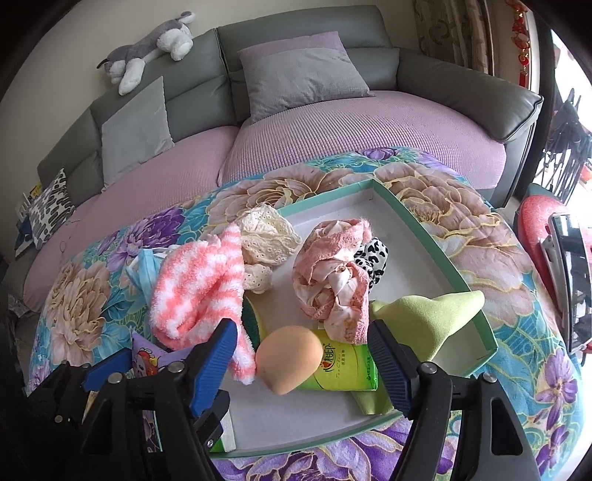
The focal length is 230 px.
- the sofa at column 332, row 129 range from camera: 45.1 cm
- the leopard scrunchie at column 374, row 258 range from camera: 19.4 cm
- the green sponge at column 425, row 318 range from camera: 12.5 cm
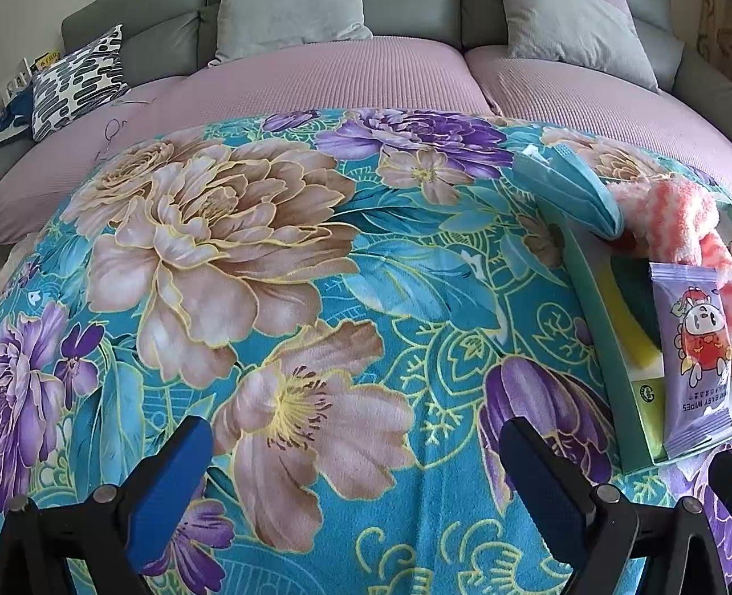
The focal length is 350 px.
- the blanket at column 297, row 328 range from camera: 21.4 cm
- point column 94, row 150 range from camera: 56.2 cm
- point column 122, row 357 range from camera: 20.8 cm
